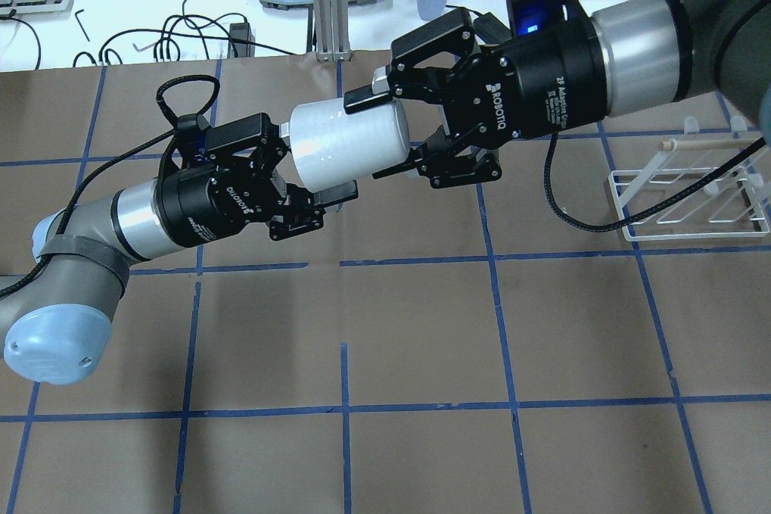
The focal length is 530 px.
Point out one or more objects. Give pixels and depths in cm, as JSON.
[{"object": "aluminium frame post", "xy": [331, 17], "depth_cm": 97.4}, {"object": "black power adapter", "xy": [242, 31], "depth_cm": 120.9}]
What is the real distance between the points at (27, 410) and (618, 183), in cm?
102.6
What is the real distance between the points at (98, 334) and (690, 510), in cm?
77.4
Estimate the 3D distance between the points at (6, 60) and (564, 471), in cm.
142.1
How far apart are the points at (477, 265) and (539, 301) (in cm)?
11.1
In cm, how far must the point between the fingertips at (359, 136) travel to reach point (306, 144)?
5.0
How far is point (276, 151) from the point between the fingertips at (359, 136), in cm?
7.3
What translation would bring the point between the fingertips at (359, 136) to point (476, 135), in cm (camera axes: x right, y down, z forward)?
8.8, 0.7, -3.1
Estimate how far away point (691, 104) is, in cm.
98.2
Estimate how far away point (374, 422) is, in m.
0.775
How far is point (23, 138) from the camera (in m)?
1.036
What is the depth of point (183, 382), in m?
0.815
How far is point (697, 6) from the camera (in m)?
0.330
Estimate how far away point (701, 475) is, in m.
0.721
